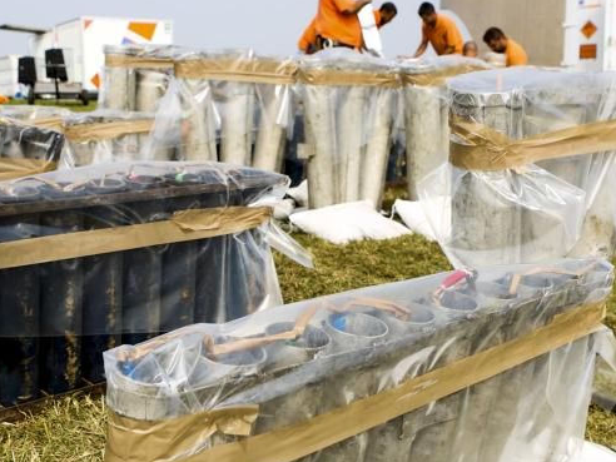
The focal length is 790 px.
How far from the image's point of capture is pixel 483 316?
2130 millimetres

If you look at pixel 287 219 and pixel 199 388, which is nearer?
pixel 199 388

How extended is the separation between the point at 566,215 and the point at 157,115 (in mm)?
3534

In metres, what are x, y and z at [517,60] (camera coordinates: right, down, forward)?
(2.68, -2.17, 9.91)

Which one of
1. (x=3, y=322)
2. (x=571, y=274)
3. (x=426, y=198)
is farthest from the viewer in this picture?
(x=426, y=198)

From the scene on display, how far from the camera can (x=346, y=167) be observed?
6855mm

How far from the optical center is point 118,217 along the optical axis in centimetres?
340

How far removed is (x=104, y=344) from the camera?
357cm

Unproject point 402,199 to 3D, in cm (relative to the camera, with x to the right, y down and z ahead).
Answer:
(91, -30, 755)

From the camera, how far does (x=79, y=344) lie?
3472mm

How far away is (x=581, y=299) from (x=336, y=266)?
3093 millimetres

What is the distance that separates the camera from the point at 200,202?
3625 mm

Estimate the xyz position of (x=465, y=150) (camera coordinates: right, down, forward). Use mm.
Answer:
(832, -425, 4139)

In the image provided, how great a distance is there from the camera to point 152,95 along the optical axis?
7.13 m

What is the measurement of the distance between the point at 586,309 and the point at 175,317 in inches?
74.9

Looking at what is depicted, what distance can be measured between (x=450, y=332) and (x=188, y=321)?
197cm

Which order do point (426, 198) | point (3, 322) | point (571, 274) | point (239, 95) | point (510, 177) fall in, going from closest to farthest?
point (571, 274) → point (3, 322) → point (510, 177) → point (426, 198) → point (239, 95)

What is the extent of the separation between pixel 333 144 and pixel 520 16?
82.5ft

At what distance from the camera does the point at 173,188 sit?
350 cm

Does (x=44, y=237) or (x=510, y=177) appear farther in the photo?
(x=510, y=177)

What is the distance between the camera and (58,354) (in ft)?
11.2

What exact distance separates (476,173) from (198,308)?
5.25 feet

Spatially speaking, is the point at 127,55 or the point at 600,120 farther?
the point at 127,55
